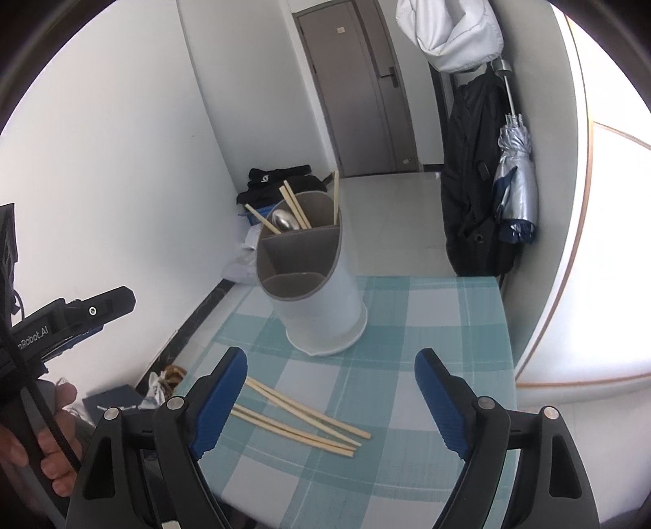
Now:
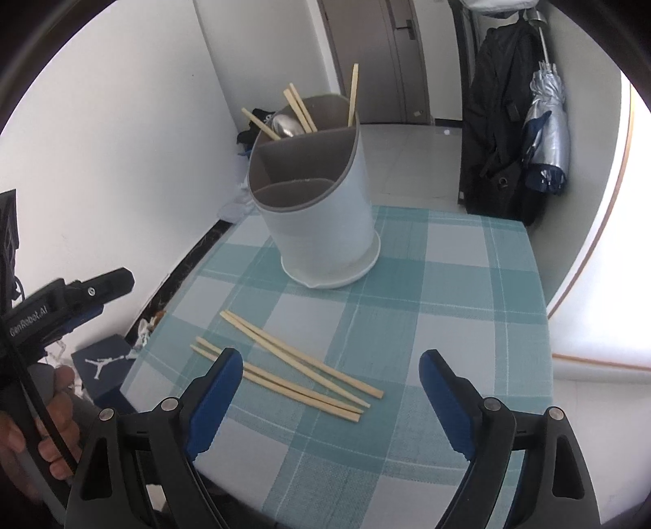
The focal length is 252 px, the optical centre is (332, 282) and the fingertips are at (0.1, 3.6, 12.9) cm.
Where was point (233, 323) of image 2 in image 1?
[250, 385]
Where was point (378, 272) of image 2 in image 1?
[366, 339]
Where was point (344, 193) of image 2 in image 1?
[334, 281]
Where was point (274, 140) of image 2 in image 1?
[275, 234]
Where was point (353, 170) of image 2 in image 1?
[340, 263]
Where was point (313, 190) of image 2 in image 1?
[309, 282]
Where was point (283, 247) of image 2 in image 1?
[288, 324]
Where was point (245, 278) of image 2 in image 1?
[256, 346]
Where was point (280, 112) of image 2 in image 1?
[277, 207]
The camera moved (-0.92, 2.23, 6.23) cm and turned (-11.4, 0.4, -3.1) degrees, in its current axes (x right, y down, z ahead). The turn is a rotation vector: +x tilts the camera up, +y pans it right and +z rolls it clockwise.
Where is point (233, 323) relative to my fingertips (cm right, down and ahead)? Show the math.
In image 1: (250, 385)
Lens distortion: too large to triangulate
Depth by eye ≈ 25.5 cm
Right of the camera ≈ -10.8 cm
Down from the camera ≈ 4.4 cm
Offset = (right, down, depth) - fingertips = (-10.8, 4.4, 25.5) - (0.1, 3.6, 12.9) = (-10.9, 0.8, 12.6) cm
Between the fingers? no
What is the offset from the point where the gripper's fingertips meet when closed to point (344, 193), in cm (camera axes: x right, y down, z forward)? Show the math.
In image 1: (334, 281)
Lens distortion: too large to triangulate
Depth by eye ≈ 18.9 cm
Right of the camera ≈ 0.9 cm
Down from the camera ≈ -7.0 cm
Offset = (right, down, depth) - fingertips = (0.9, -7.0, 18.9) - (0.1, 3.6, 12.9) = (0.8, -10.6, 6.0) cm
Between the fingers? no
